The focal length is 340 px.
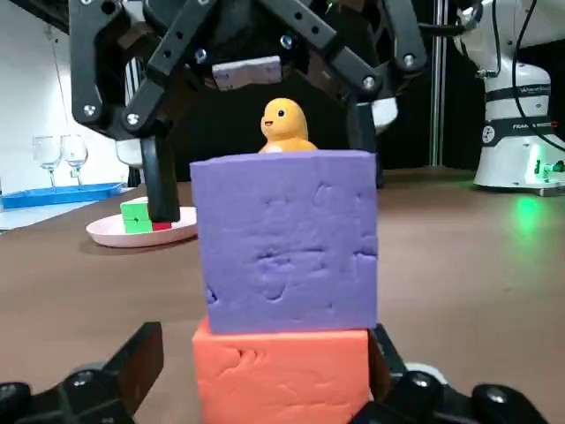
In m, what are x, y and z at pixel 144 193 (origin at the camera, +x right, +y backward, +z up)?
(-0.424, -1.039, 0.070)

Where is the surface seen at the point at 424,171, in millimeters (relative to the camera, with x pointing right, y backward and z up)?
(490, -1194, 158)

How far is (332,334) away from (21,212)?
38.97 inches

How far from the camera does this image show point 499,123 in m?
0.70

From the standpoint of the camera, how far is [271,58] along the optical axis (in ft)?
0.61

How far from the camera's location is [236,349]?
0.12 m

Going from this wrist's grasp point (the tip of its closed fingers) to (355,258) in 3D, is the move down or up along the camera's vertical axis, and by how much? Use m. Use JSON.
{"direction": "up", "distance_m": 0.037}

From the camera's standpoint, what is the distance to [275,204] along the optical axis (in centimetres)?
11.0

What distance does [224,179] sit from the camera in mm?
110

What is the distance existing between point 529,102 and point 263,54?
69.9cm

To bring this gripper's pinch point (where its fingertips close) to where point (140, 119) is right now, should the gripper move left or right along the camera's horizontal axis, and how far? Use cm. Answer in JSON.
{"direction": "left", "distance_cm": 6.7}

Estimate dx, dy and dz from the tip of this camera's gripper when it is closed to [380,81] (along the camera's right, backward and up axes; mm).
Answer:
(59, -23, 122)

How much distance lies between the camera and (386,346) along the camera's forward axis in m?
0.12

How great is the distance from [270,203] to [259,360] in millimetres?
55

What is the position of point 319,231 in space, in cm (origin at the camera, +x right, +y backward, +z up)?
(1.1, -11.2, -0.5)

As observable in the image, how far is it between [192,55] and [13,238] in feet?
1.80

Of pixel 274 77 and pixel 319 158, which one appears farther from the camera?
pixel 274 77

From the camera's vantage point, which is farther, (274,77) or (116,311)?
(116,311)

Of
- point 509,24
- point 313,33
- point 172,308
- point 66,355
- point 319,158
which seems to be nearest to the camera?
point 319,158

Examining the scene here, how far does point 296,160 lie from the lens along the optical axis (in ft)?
0.35

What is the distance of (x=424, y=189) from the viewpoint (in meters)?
0.80

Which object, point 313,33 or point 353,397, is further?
point 313,33

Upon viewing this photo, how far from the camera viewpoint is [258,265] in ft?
0.38

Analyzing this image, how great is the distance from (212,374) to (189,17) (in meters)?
0.17

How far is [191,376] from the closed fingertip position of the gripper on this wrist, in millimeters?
69

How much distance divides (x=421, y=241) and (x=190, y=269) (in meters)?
0.27

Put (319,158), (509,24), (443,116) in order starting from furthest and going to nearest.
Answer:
(443,116), (509,24), (319,158)
